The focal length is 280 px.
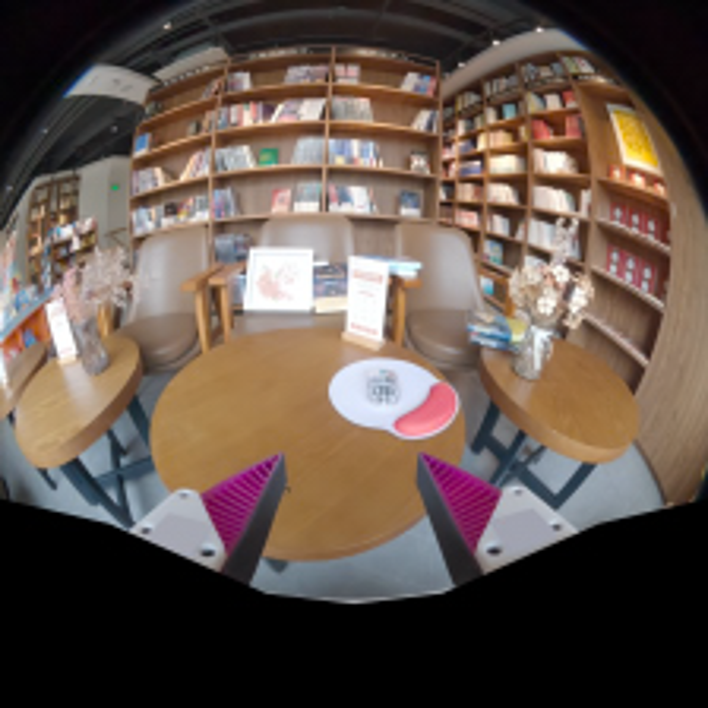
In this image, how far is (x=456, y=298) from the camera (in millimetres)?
1348

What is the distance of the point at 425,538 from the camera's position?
0.735 metres

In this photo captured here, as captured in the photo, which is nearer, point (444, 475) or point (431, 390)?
point (444, 475)

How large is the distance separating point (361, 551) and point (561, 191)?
262.2cm

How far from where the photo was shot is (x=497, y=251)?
276.6cm

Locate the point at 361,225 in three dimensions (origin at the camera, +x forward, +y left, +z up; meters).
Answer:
(2.187, -0.065, 1.081)

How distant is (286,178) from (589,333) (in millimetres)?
2753

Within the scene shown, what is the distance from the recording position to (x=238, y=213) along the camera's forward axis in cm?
191.7

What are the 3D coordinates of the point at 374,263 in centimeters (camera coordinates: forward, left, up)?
(61.6, -4.7, 20.5)

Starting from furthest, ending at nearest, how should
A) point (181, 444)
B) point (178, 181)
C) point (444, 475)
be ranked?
1. point (178, 181)
2. point (181, 444)
3. point (444, 475)

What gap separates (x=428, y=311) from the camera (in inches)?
50.38

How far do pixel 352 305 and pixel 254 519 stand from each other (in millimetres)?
636

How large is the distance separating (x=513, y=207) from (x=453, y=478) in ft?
10.044

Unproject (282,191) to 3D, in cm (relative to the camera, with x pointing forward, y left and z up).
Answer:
(194.2, 58.7, 132.9)

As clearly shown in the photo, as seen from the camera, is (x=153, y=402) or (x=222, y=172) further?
(x=222, y=172)

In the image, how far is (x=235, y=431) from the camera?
0.423m

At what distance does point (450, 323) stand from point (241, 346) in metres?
0.860

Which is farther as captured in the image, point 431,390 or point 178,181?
point 178,181

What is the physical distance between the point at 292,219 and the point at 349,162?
0.969 meters

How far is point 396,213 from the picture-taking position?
7.186 ft

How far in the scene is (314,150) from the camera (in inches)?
63.89

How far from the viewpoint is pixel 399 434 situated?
1.453 feet

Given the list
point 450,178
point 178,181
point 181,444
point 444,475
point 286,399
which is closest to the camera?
point 444,475
